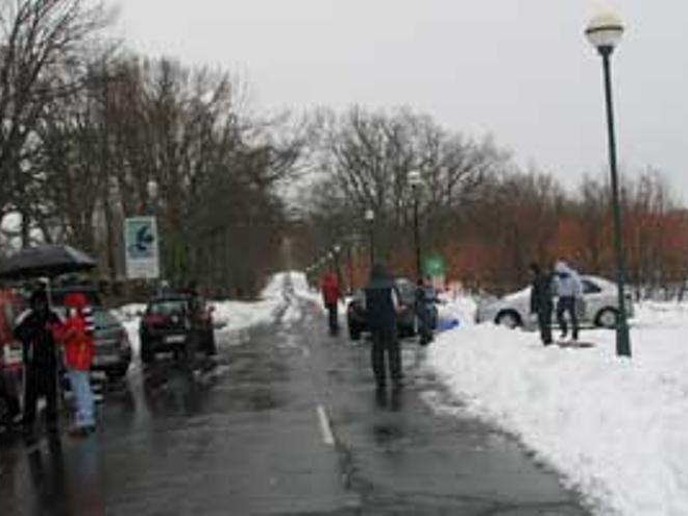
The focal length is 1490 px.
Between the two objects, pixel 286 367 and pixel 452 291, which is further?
pixel 452 291

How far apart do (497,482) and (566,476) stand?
0.53 metres

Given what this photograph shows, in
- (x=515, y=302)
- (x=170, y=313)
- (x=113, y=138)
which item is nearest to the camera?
(x=170, y=313)

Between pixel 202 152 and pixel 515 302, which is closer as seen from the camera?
pixel 515 302

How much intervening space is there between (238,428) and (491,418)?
9.19 feet

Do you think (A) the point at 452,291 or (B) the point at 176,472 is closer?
(B) the point at 176,472

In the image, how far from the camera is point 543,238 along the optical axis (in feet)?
260

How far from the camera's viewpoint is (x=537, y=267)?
3067 centimetres

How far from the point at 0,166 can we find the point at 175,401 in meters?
19.9

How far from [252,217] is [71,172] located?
1711 cm

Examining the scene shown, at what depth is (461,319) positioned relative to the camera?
144ft

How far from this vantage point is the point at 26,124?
39.8 metres

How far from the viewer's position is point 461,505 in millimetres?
10411

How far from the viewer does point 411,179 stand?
49.1 meters

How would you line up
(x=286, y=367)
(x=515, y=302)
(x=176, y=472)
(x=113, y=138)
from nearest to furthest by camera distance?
(x=176, y=472) → (x=286, y=367) → (x=515, y=302) → (x=113, y=138)

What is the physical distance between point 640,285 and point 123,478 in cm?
6243

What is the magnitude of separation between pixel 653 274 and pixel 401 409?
2344 inches

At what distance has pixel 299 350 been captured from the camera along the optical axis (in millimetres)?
35285

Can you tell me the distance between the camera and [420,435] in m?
15.0

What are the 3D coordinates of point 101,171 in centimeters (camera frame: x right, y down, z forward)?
(-1002, -358, 6175)

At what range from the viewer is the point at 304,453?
13829 mm

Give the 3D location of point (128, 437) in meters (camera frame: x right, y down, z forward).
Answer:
(-2.37, 1.98, 16.48)

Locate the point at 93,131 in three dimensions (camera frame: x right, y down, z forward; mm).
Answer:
(-9987, -5025, 59504)
